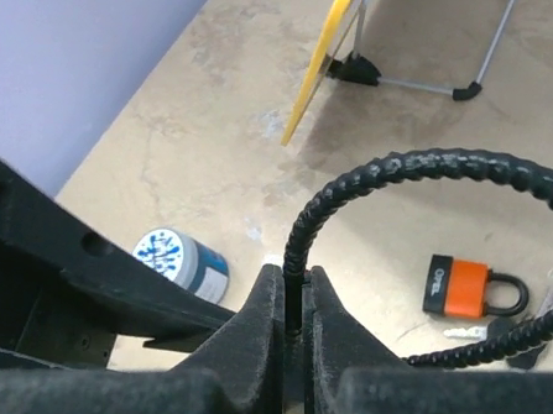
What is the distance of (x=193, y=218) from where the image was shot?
566 mm

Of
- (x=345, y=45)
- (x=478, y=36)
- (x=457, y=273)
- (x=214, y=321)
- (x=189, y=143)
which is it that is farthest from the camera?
(x=189, y=143)

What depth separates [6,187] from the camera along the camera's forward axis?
157mm

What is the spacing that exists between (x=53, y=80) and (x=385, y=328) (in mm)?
491

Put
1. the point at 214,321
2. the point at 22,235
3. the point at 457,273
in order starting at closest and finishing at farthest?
the point at 22,235
the point at 214,321
the point at 457,273

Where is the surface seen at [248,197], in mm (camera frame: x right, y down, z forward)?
(-28, -10, 543)

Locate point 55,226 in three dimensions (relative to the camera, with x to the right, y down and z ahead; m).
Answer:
(-0.067, 0.006, 0.166)

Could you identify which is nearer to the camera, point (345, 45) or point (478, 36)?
point (478, 36)

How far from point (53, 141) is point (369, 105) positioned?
1.349 feet

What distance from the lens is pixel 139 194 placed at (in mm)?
619

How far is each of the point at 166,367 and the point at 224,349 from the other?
0.454 metres

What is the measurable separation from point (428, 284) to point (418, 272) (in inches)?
1.34

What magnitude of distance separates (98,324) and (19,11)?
0.515 m

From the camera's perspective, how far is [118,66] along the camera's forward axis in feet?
2.300

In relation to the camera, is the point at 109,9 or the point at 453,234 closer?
the point at 453,234

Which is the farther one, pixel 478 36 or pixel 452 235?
pixel 478 36

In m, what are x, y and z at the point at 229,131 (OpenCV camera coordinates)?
(-0.050, -0.082, 0.590)

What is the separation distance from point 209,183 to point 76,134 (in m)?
0.241

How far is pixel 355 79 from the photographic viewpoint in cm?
52.8

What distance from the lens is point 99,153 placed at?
2.239 feet

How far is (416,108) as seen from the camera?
1.609 ft

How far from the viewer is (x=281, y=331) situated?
9.5 cm

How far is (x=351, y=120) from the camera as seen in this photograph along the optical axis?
519 millimetres
